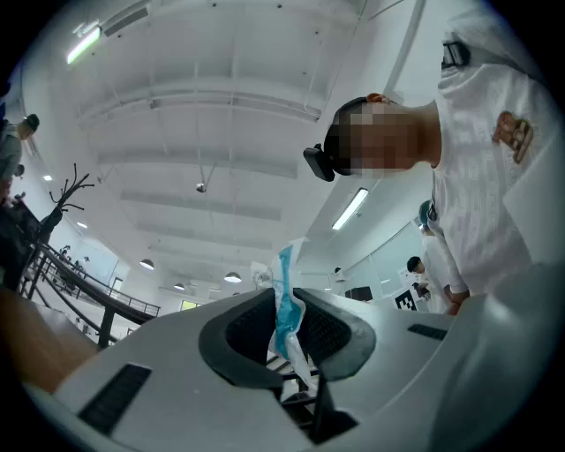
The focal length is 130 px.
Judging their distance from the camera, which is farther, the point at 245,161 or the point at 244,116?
the point at 245,161

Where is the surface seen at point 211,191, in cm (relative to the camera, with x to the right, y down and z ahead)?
(-196.9, -95.8, 337.6)

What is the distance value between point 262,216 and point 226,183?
155.6 centimetres

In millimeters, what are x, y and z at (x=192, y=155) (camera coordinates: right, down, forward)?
(-2139, -1654, 2585)

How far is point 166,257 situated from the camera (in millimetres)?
5301

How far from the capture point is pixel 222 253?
18.128 ft

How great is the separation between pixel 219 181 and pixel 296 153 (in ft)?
6.63

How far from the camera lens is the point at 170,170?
2.77 metres

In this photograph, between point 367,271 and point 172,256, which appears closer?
point 367,271

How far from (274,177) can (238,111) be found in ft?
5.33

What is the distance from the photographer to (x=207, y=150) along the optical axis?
2.52 meters

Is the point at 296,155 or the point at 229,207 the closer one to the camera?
the point at 296,155

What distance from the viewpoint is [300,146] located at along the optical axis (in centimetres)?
260.7

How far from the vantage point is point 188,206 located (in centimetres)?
375.9

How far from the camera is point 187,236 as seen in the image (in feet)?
15.30

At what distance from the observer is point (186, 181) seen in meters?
3.10

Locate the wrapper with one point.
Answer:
(285, 264)

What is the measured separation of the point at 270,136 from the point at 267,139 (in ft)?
0.30
